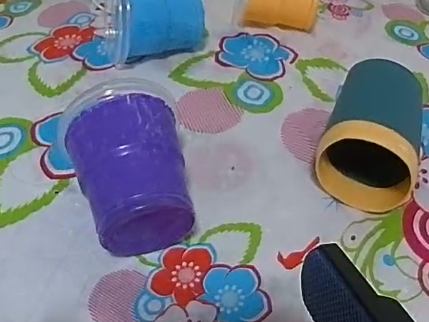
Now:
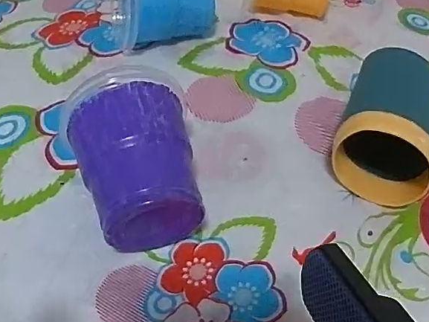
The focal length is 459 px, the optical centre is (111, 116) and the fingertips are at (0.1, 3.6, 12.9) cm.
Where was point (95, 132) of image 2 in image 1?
[94, 140]
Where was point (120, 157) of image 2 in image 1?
[118, 164]
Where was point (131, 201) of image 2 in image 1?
[127, 206]
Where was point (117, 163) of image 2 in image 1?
[114, 170]
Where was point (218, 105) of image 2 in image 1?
[208, 117]
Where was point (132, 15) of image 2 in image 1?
[124, 30]
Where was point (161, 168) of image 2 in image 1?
[156, 175]
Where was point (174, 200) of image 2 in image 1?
[167, 206]
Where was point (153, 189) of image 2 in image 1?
[147, 195]
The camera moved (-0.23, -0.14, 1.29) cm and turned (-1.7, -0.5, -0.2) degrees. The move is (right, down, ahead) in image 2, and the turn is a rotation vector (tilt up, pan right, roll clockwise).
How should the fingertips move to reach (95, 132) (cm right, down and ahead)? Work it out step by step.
In image 1: (94, 140)
Lens distortion: small
Corrected for the turn = (94, 140) rotated by (1.7, 0.5, 0.2) degrees = (98, 126)
Shift in y = 126 − 132 = -6 px, too small to triangulate
Estimated depth ≈ 24.0 cm
Right of the camera = (x − centre x) × depth ÷ focal length = (95 − 111) × 24.0 ÷ 459 = -0.8 cm
Down from the camera = (y − centre y) × depth ÷ focal length = (132 − 116) × 24.0 ÷ 459 = 0.8 cm
Offset = (right, down, depth) − fingertips = (-0.8, 0.8, 24.0) − (0.1, 3.6, 12.9) = (-0.9, -2.8, 11.1) cm
If I closed now, would that point be between the fingertips? no
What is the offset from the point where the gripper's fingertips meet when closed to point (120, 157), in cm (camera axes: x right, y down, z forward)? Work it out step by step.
In image 1: (118, 164)
Lens distortion: small
Corrected for the turn = (118, 164) rotated by (1.7, 0.5, 0.2) degrees = (122, 150)
Shift in y = 150 − 157 = -7 px, too small to triangulate
Estimated depth ≈ 22.7 cm
Right of the camera = (x − centre x) × depth ÷ focal length = (120 − 111) × 22.7 ÷ 459 = 0.4 cm
Down from the camera = (y − centre y) × depth ÷ focal length = (157 − 116) × 22.7 ÷ 459 = 2.0 cm
Offset = (right, down, depth) − fingertips = (0.4, 2.0, 22.7) − (0.1, 3.6, 12.9) = (0.3, -1.6, 9.8) cm
If I closed now, would that point be between the fingertips? no
